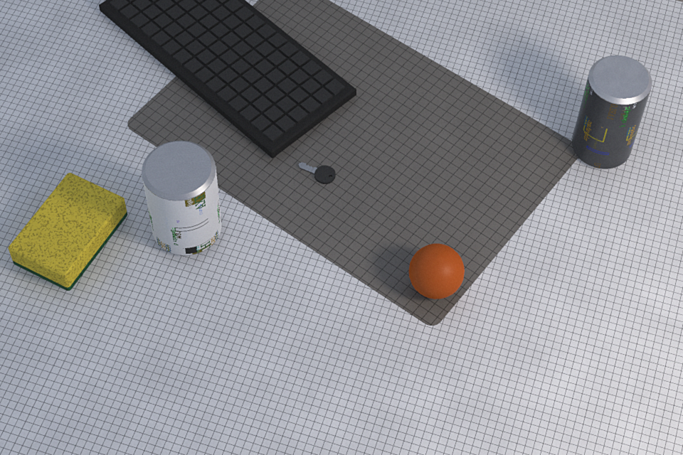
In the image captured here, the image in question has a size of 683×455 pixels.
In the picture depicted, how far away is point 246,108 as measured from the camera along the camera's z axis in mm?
1535

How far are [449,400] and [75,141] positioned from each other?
1.676 feet

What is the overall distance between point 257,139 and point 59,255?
25.7 cm

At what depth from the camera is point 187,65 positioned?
1569 millimetres

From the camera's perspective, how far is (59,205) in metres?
1.44

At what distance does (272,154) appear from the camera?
1.51 m

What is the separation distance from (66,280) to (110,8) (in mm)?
379

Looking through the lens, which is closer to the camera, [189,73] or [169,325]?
[169,325]

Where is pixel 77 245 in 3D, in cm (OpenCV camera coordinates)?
(-27.1, 1.9, 141.6)

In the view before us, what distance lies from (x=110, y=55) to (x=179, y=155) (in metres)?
0.27

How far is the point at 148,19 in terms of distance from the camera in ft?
5.27

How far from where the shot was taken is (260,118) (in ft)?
5.01

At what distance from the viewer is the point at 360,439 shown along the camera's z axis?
1.33 meters

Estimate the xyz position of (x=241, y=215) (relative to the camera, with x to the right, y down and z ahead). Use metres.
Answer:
(-0.107, -0.013, 1.477)

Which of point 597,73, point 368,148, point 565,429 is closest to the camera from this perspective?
point 565,429

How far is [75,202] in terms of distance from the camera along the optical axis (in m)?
1.45

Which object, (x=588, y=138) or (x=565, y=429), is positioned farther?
(x=588, y=138)
